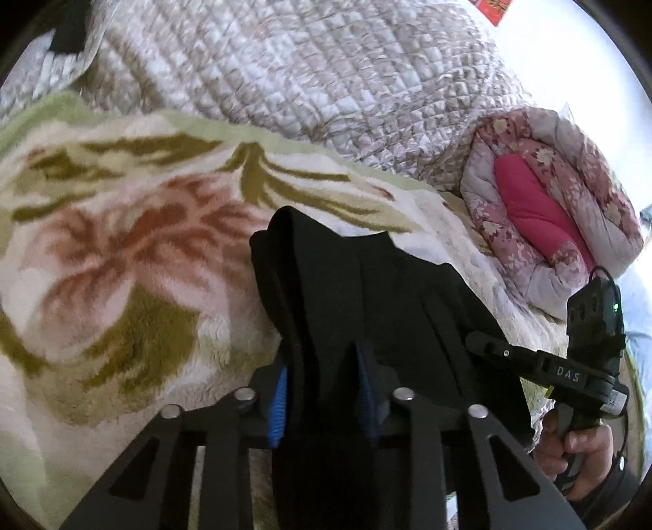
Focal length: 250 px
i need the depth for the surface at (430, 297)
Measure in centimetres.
20.3 cm
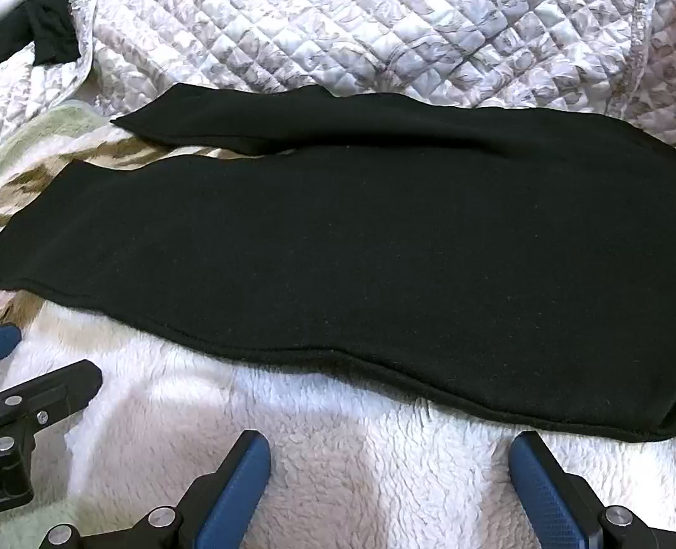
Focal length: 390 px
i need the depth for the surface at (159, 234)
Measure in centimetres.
20.3 cm
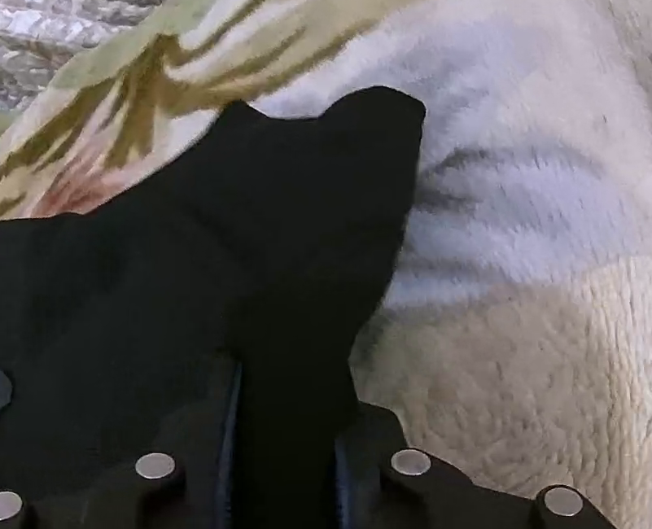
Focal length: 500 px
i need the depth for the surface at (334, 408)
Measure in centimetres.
10.3 cm
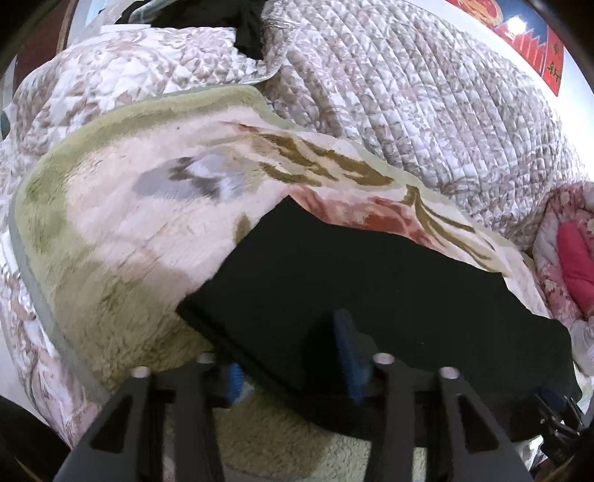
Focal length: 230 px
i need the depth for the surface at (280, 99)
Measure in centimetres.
40.8 cm
